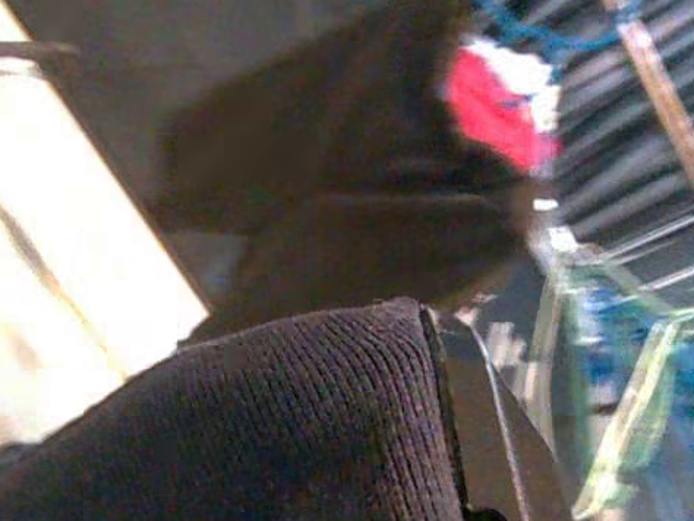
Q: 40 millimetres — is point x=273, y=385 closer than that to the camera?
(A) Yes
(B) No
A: (B) No
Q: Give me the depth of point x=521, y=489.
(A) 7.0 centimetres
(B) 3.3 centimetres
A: (A) 7.0 centimetres
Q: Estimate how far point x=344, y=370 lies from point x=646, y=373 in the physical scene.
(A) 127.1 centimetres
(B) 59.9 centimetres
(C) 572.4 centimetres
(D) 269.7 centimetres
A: (B) 59.9 centimetres
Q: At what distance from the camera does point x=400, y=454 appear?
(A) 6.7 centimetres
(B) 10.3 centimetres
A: (A) 6.7 centimetres
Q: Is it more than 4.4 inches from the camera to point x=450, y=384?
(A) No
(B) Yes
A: (A) No
